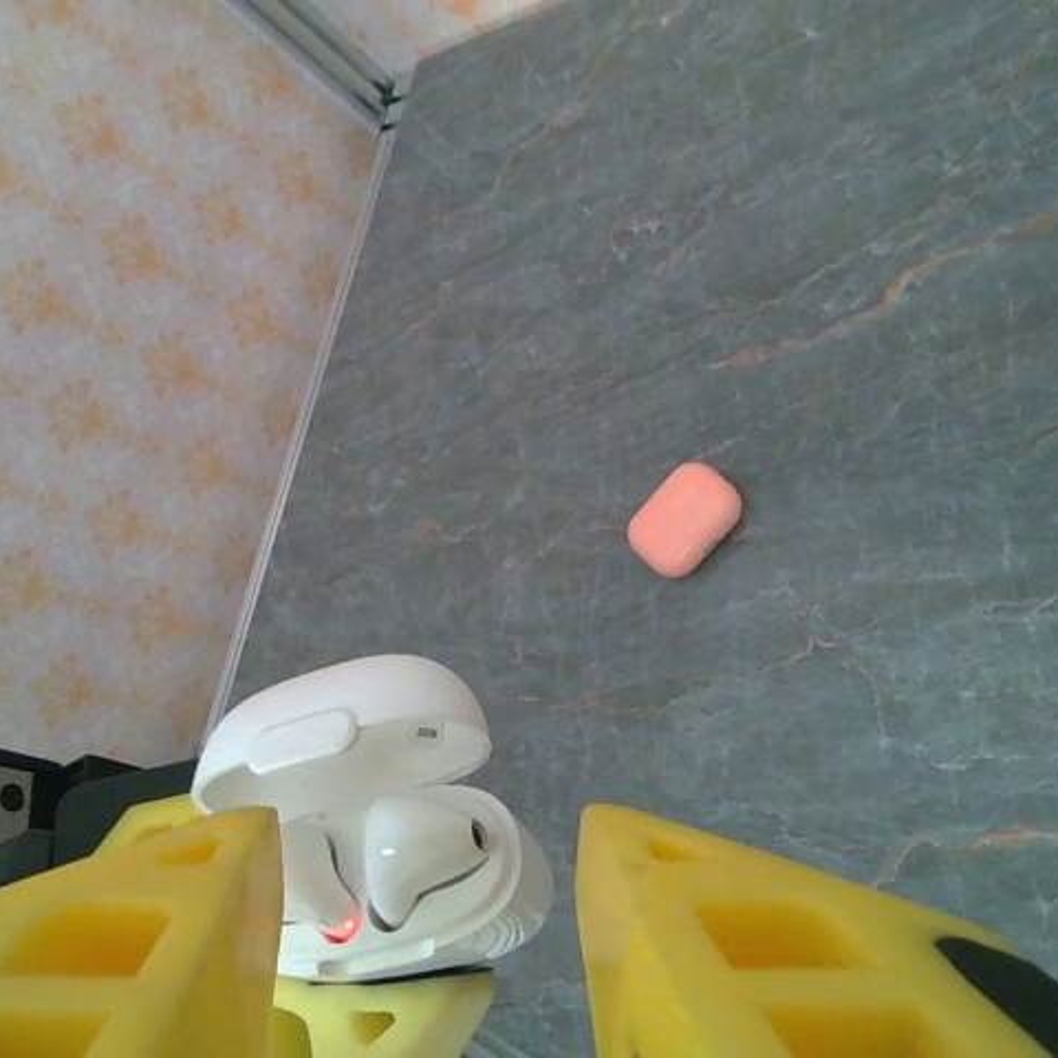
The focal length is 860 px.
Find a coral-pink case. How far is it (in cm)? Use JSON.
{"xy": [684, 521], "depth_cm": 45.0}
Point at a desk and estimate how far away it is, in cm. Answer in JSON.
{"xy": [860, 265], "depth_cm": 44.5}
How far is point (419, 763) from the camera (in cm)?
12.3
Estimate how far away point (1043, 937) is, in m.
0.322
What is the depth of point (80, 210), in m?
0.673
